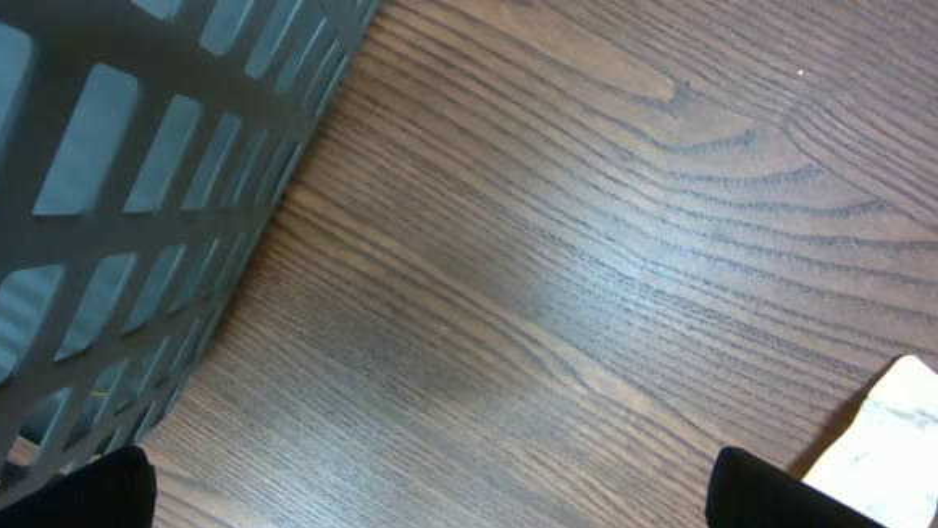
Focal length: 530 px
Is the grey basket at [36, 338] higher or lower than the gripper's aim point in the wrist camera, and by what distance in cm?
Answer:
2.0 centimeters up in the tool frame.
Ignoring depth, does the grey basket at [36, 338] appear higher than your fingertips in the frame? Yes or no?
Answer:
Yes.
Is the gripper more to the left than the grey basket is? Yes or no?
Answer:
no
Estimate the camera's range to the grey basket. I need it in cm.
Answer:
10.1 centimeters.
